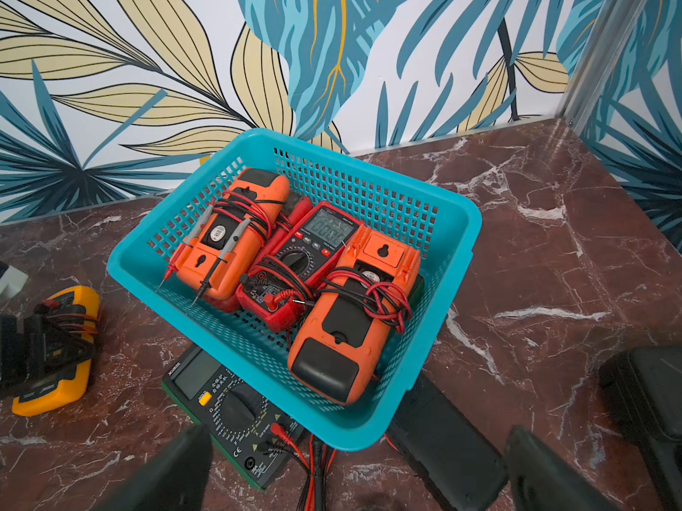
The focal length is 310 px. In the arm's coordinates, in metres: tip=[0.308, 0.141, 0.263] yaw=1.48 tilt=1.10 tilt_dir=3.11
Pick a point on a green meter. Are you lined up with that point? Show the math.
Green meter: pixel (231, 413)
Where the gripper would land if lowered straight down: (384, 486)
Error right in the picture ≈ -0.156 m
Error up in the picture ≈ 0.058 m
Picture right, in the arm's axes = (cos(yaw), sin(yaw)) = (cos(1.48), sin(1.48)) = (0.091, 0.996)
Picture up, in the arm's axes = (-sin(yaw), cos(yaw)) = (-0.996, 0.091)
Move = error right · picture right + error up · picture up = -0.156 · (0.091, 0.996) + 0.058 · (-0.996, 0.091) = (-0.072, -0.150) m
Target = tip + move = (0.308, 0.141) + (-0.072, -0.150) = (0.236, -0.009) m
Length of the move = √((-0.072)² + (-0.150)²) = 0.166 m
Lined up (within 0.02 m)? 0.166 ≥ 0.02, so no
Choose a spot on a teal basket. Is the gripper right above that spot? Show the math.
Teal basket: pixel (456, 210)
Where the gripper would land if lowered straight down: (384, 486)
Error right in the picture ≈ 0.096 m
Error up in the picture ≈ 0.232 m
Picture right, in the arm's axes = (cos(yaw), sin(yaw)) = (cos(1.48), sin(1.48)) = (0.091, 0.996)
Picture up, in the arm's axes = (-sin(yaw), cos(yaw)) = (-0.996, 0.091)
Move = error right · picture right + error up · picture up = 0.096 · (0.091, 0.996) + 0.232 · (-0.996, 0.091) = (-0.222, 0.117) m
Target = tip + move = (0.308, 0.141) + (-0.222, 0.117) = (0.086, 0.258) m
Length of the move = √((-0.222)² + 0.117²) = 0.251 m
Lined up (within 0.02 m)? 0.251 ≥ 0.02, so no
